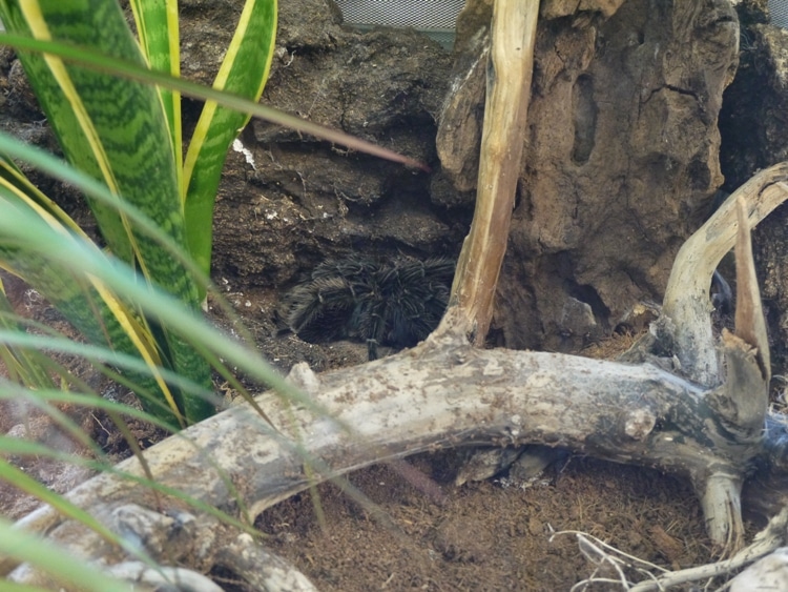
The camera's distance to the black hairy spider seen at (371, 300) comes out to 0.688 meters.
